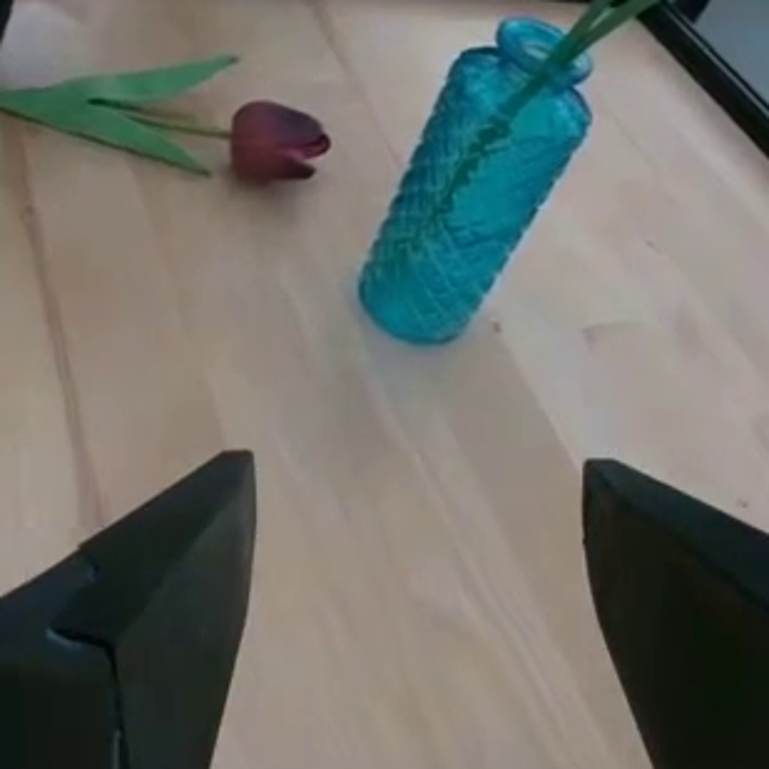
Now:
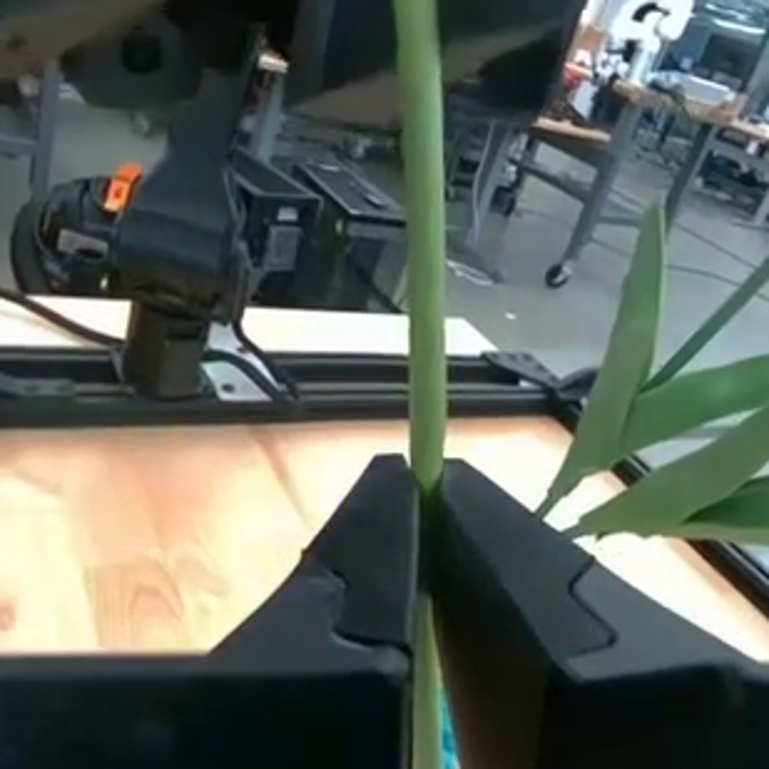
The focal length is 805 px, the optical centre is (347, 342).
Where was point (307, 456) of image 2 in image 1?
[357, 21]
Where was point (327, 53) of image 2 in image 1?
moved
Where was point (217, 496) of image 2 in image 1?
[258, 48]
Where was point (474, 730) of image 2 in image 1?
on the gripper
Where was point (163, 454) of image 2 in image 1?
out of view
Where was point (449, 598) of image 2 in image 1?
on the gripper
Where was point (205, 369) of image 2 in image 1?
out of view
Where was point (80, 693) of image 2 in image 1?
on the gripper
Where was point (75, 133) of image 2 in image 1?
out of view
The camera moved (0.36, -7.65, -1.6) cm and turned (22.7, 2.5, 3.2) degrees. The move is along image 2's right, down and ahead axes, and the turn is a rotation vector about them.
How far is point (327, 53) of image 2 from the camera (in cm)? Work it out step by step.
In image 1: it moved, so can't triangulate
Depth ≈ 12.0 cm
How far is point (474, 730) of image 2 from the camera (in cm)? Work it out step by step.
In image 1: it moves with the camera, so can't triangulate
Depth ≈ 7.8 cm
